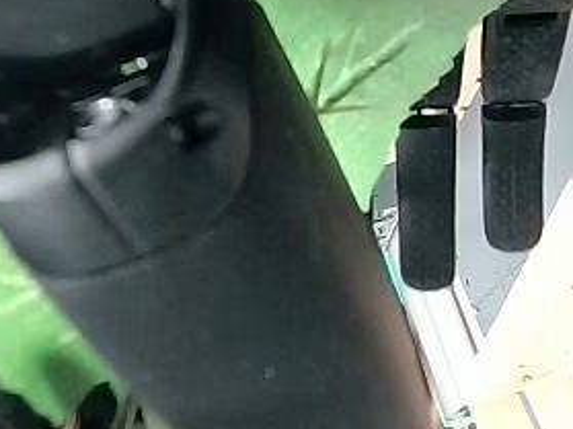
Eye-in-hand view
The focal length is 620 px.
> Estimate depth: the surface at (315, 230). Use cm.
Maybe 6.3 centimeters.
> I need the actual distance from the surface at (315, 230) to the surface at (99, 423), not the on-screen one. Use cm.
roughly 5.9 centimeters
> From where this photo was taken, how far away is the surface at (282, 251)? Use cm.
Maybe 6.1 centimeters.
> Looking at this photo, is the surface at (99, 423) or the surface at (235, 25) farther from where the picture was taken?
I think the surface at (99, 423).
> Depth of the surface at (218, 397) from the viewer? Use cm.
Its depth is about 6.7 centimeters.
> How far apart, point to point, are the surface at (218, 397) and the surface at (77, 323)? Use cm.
That's roughly 1.7 centimeters.
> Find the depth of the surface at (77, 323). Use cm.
6.3 centimeters.
